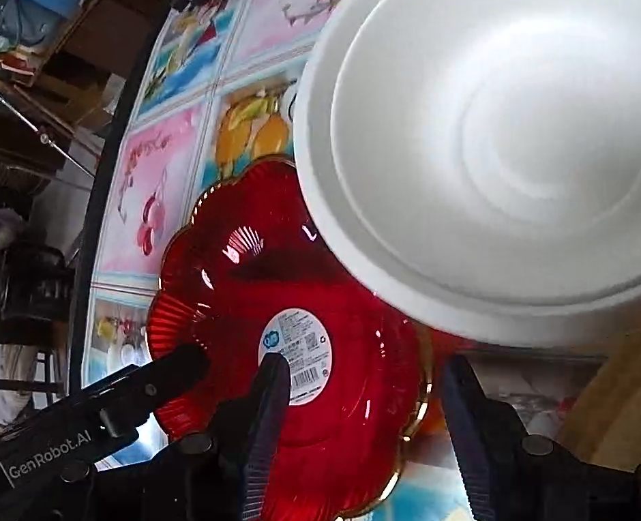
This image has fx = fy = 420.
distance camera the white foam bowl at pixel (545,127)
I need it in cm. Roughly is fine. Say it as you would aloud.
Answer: thirteen centimetres
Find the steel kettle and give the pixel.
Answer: not found
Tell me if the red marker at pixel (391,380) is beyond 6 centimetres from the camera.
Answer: no red marker in this image
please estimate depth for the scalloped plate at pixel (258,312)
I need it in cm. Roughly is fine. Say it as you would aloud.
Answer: twenty centimetres
